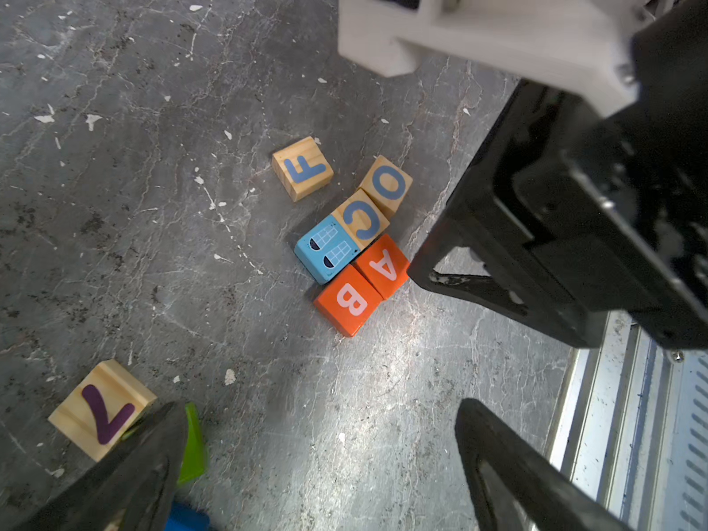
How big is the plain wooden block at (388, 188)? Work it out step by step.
Actual span ≈ 2.9 cm
Edge pixels: (367, 173), (402, 199)
Apparent span = √((402 - 367)² + (199 - 173)²) = 44 px
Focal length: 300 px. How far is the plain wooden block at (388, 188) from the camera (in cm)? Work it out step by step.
Distance = focal length × actual span / apparent span = 300 × 2.9 / 44 = 19.8 cm
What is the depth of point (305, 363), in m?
0.175
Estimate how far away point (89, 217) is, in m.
0.169
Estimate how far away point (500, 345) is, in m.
0.206
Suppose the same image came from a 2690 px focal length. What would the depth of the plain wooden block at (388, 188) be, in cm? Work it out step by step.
Distance = focal length × actual span / apparent span = 2690 × 2.9 / 44 = 177.3 cm
